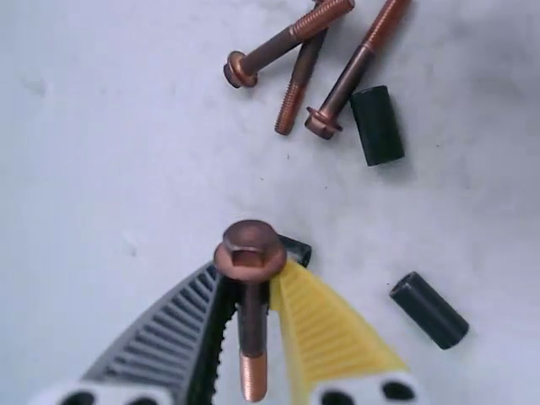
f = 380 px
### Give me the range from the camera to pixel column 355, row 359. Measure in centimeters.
approximately 8.7 cm

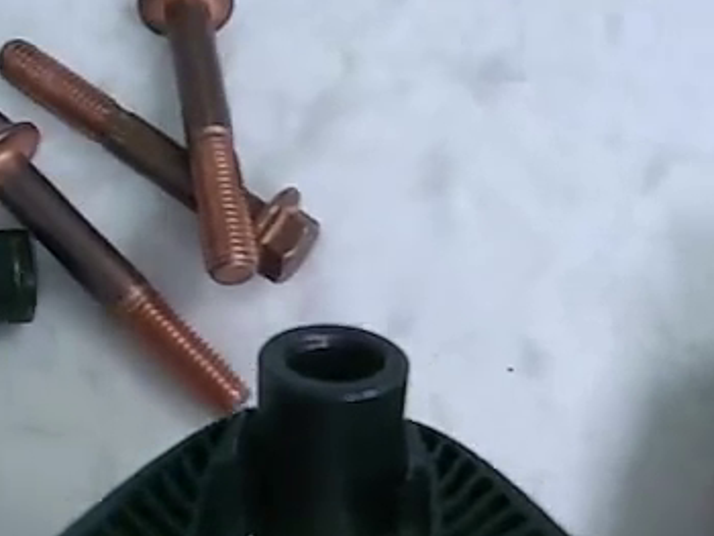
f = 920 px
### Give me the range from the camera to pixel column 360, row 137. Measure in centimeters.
approximately 21.3 cm

